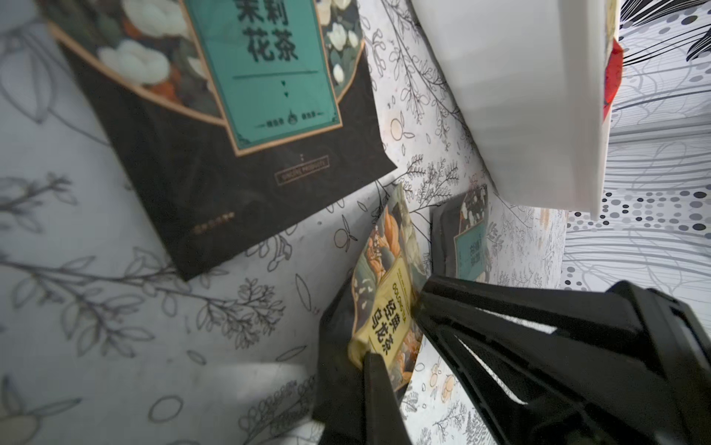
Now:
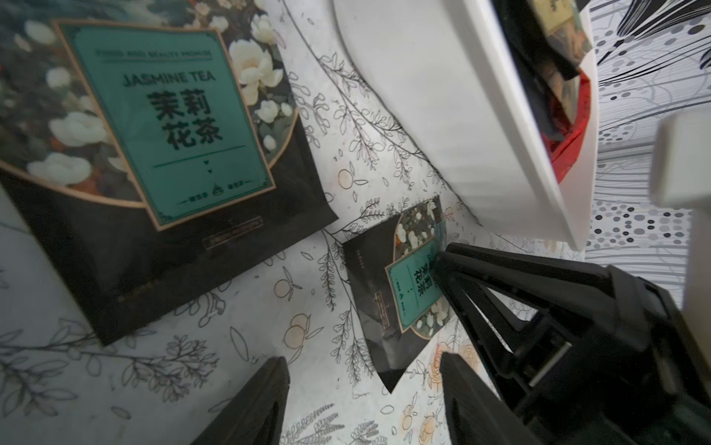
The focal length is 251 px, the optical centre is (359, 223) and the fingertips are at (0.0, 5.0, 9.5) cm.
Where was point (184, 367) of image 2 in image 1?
[254, 313]
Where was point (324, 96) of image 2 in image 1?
[382, 33]
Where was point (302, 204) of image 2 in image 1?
[364, 150]
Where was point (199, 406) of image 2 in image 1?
[268, 354]
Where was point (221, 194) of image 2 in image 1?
[295, 123]
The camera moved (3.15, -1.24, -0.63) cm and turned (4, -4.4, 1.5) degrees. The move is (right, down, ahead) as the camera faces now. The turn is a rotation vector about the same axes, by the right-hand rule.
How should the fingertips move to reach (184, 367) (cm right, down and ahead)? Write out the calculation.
Same point in image 1: (254, 313)
Lens distortion: small
With the camera's turn undone = (254, 313) rotated by (-4, 4.4, -1.5) degrees = (276, 333)
Disparity in x = 276 − 184 = 92 px
Pixels from centre = 276 − 359 = -83 px
Depth = (focal length × move right − pixels from centre × move ahead) ÷ disparity = (251 × 3.15 − (-83) × (-0.63)) ÷ 92 = (790.65 − 52.29) ÷ 92 = 738.36 ÷ 92 = 8.0 cm
Right of the camera ≈ -5.6 cm
Down from the camera ≈ 4.3 cm
From the fingertips = (right, down, depth) − fingertips = (-5.6, 4.3, 8.0) − (0.0, 5.0, 9.5) = (-5.6, -0.7, -1.5) cm
Between the fingers? no
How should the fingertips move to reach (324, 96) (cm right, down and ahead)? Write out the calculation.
Same point in image 1: (382, 33)
Lens distortion: small
With the camera's turn undone = (382, 33) rotated by (-4, 4.4, -1.5) degrees = (395, 57)
Disparity in x = 395 − 324 = 71 px
Pixels from centre = 395 − 359 = 36 px
Depth = (focal length × move right − pixels from centre × move ahead) ÷ disparity = (251 × 3.15 − 36 × (-0.63)) ÷ 71 = (790.65 − (-22.68)) ÷ 71 = 813.33 ÷ 71 = 11.5 cm
Right of the camera ≈ -1.6 cm
Down from the camera ≈ -5.5 cm
From the fingertips = (right, down, depth) − fingertips = (-1.6, -5.5, 11.5) − (0.0, 5.0, 9.5) = (-1.6, -10.5, 2.0) cm
Between the fingers? no
